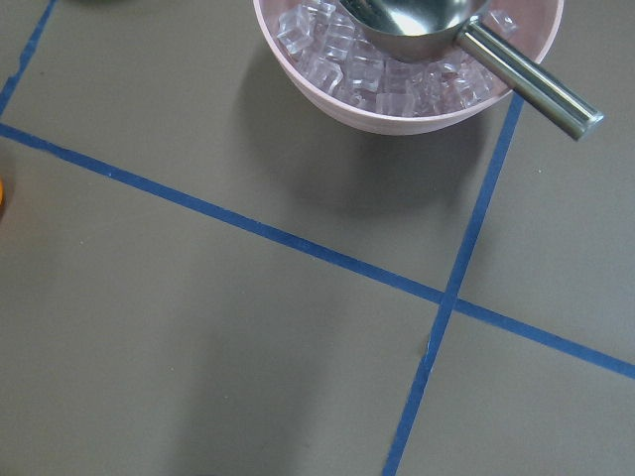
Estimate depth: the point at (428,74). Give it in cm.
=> approximately 32.2 cm
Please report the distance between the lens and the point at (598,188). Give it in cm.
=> approximately 36.5 cm
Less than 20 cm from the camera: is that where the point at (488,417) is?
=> no
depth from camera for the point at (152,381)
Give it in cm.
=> approximately 34.4 cm
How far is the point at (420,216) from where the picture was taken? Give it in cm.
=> approximately 36.2 cm
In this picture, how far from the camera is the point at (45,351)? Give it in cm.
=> approximately 34.8 cm
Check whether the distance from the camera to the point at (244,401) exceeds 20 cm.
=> yes
